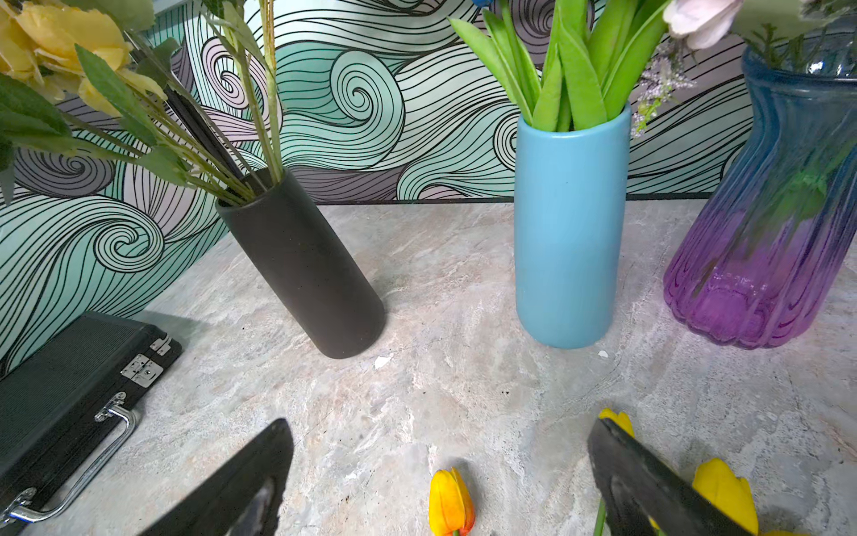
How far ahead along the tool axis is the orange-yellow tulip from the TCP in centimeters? 6.8 cm
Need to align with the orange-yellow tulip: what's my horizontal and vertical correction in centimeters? 0.9 cm to the right; 17.0 cm down
